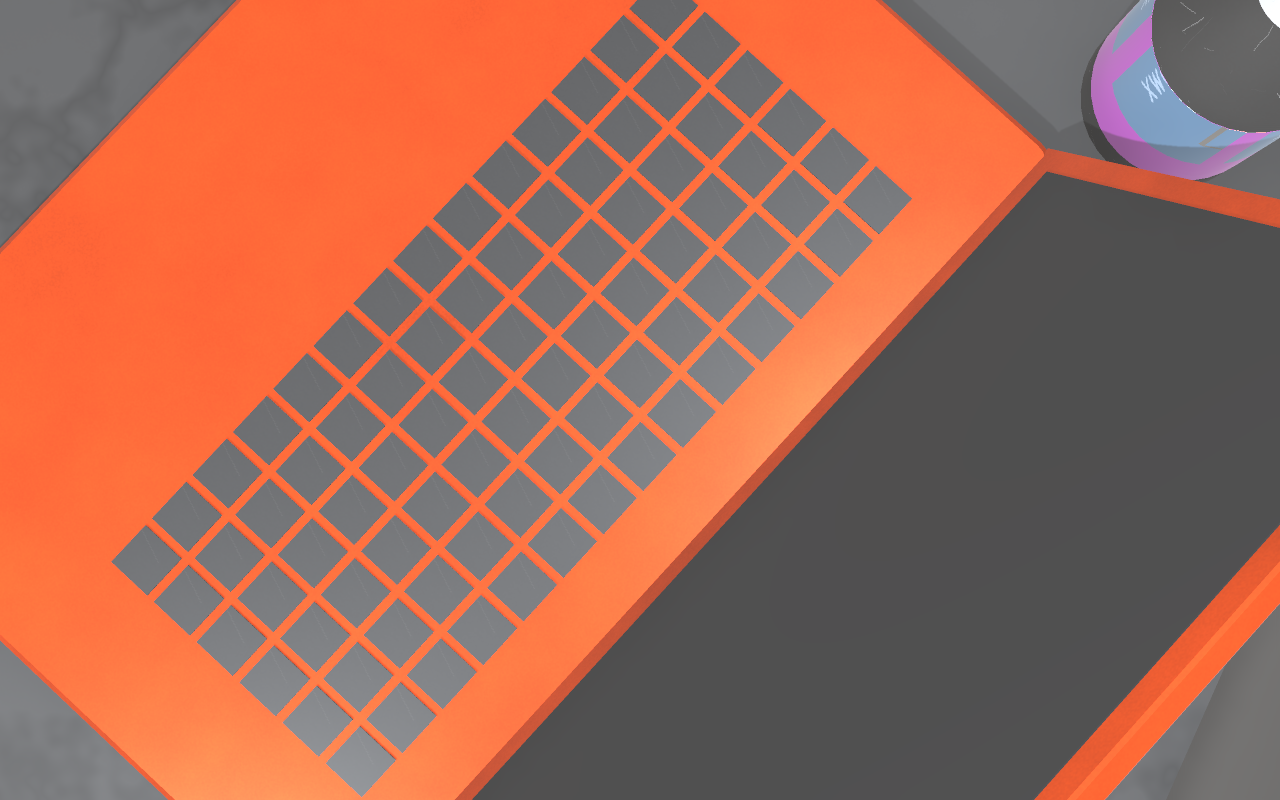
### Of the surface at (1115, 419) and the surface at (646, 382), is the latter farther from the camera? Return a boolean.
True

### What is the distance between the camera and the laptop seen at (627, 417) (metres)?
Approximately 0.613 m.

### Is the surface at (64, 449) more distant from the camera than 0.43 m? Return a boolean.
True

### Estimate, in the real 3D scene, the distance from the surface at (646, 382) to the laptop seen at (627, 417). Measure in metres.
~0.013 m

